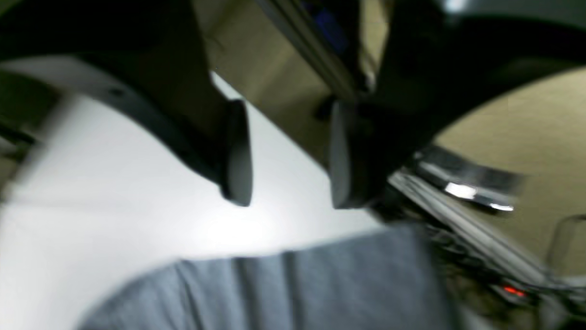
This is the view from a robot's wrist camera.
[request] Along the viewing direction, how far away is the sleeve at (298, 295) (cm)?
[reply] 17 centimeters
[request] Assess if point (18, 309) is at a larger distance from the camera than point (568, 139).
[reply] nope
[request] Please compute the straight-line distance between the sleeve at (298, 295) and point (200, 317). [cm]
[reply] 9 centimeters
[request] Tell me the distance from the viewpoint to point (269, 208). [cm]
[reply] 22 centimeters
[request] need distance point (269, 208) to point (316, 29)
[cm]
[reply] 52 centimeters
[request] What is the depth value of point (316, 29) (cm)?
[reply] 60 centimeters
